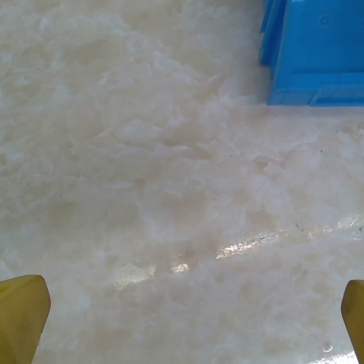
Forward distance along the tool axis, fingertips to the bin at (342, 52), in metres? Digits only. 0.283
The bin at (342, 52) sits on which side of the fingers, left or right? right
